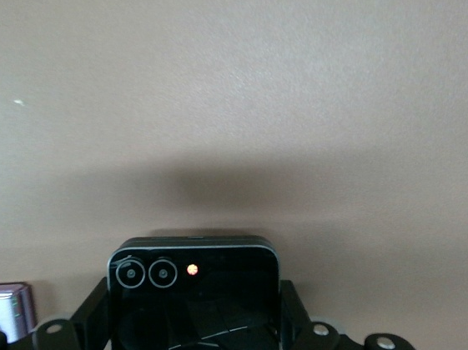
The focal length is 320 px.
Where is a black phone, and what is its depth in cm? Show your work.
Pixel: (195, 300)
Edges: (110, 300), (279, 300)
Size in pixels = 279 − 110 = 169 px
Real size ≈ 6.9 cm
Depth = focal length × real size / size in pixels = 320 × 6.9 / 169 = 13.1 cm
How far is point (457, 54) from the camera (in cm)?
15.4
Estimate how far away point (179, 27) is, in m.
0.162
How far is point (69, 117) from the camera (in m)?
0.171
